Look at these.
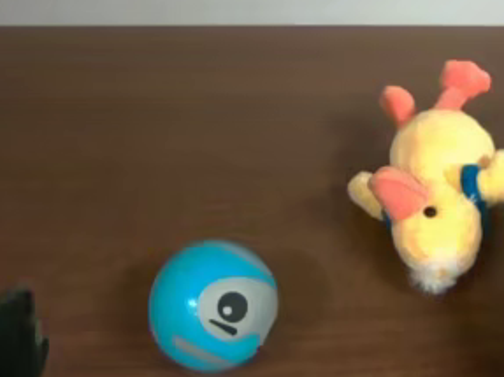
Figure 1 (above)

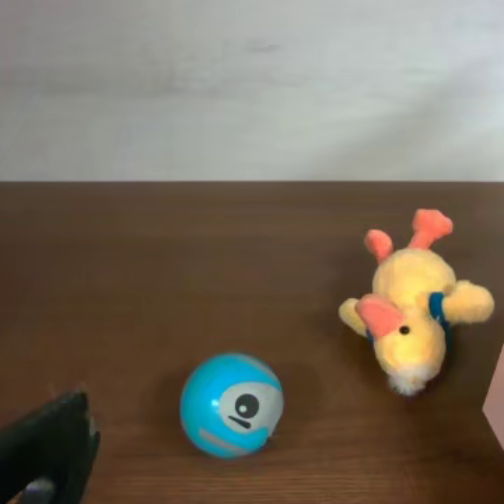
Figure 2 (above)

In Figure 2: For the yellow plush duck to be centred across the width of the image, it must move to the left.
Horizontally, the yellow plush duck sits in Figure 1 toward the right.
